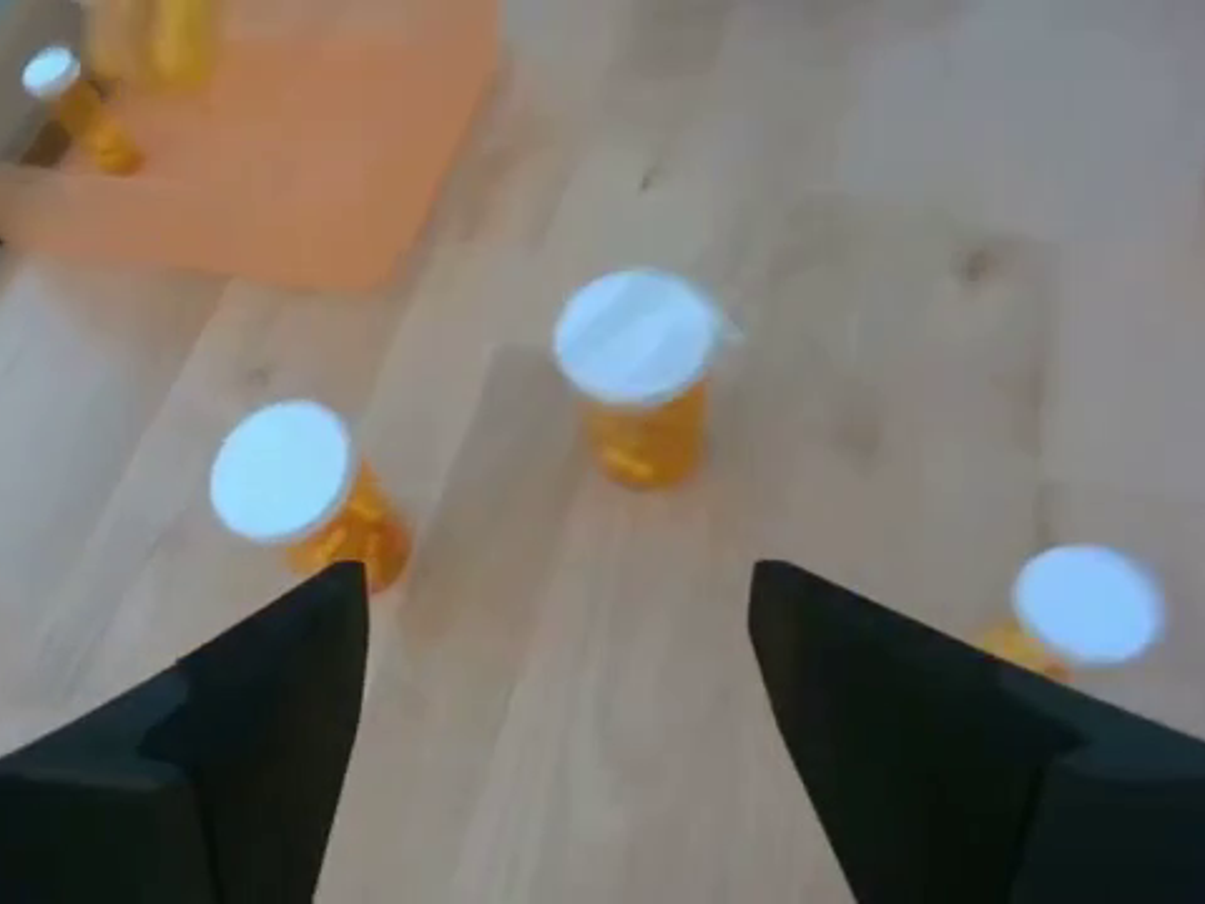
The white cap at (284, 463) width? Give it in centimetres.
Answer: 4.4 cm
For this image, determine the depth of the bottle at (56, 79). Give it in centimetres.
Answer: 37.9 cm
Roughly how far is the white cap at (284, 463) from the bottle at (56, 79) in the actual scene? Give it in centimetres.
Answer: 27.0 cm
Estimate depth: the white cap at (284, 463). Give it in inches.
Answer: 9.4 in
